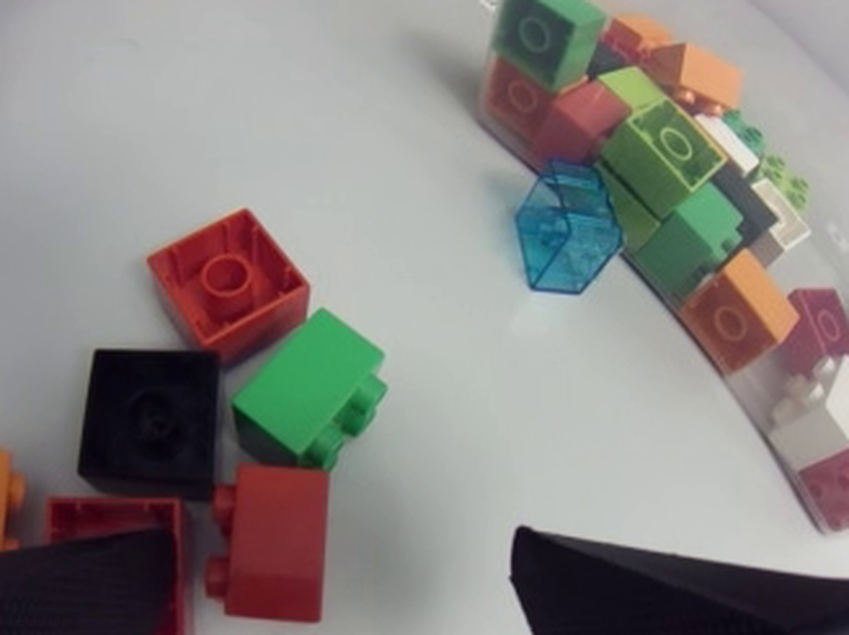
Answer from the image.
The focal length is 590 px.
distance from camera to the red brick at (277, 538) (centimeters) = 11.4
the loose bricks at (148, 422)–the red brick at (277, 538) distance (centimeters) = 4.3
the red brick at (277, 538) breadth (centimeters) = 1.9
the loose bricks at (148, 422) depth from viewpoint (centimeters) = 13.2
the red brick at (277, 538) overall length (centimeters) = 3.1
